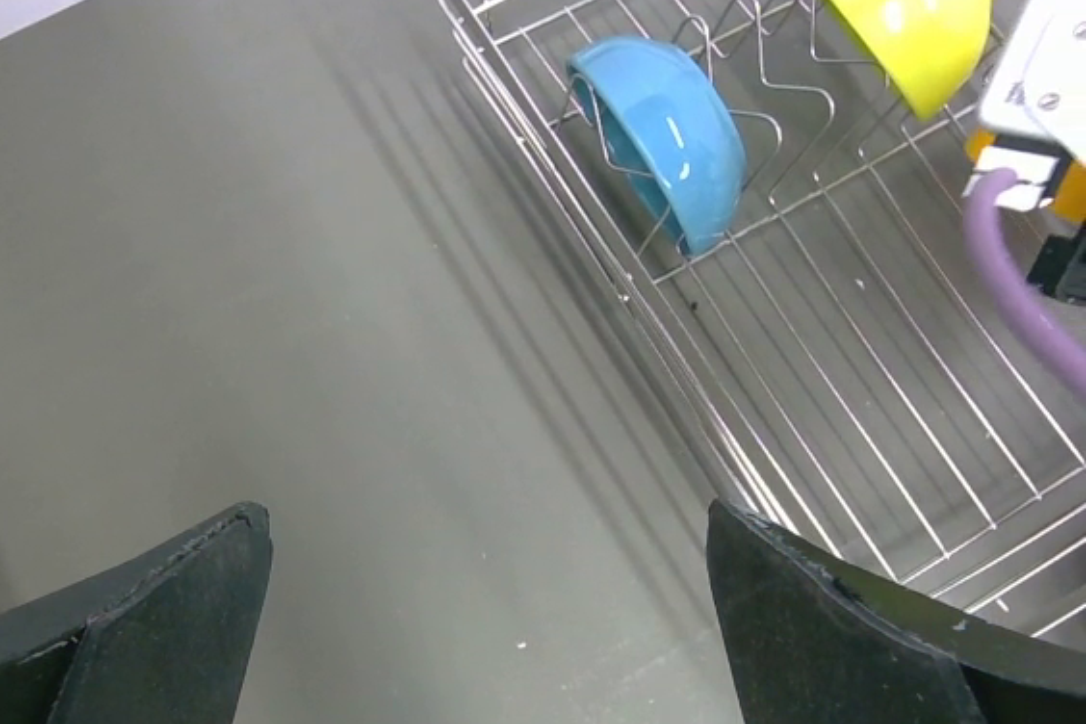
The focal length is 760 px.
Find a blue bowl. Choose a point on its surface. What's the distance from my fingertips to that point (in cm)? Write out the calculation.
Where the fingertips would meet: at (484, 520), depth ~ 14.9 cm
Blue bowl: at (669, 128), depth ~ 32.9 cm
Ahead = object depth - fingertip depth = 32.9 - 14.9 = 18.0 cm
Right of the fingertips ~ 8.2 cm
Down from the fingertips ~ -14.9 cm
Total distance = sqrt(ahead**2 + right**2 + down**2) = sqrt(18.0**2 + 8.2**2 + (-14.9)**2) = 24.8 cm
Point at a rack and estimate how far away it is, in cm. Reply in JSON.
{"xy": [852, 391], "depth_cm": 41.0}
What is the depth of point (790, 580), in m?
0.107
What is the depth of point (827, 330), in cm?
41.8
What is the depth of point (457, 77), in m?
0.455
